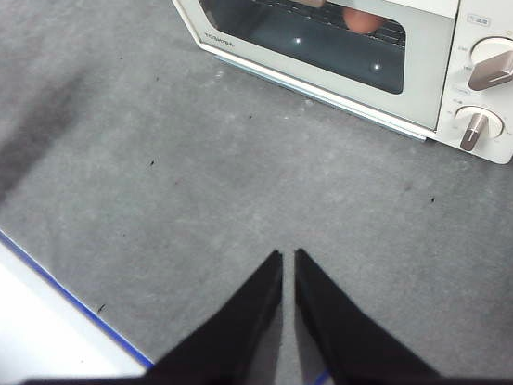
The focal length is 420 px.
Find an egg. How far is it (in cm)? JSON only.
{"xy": [360, 21], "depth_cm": 31.9}
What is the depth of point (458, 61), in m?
0.288
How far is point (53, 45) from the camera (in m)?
0.608
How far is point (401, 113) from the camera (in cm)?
38.8
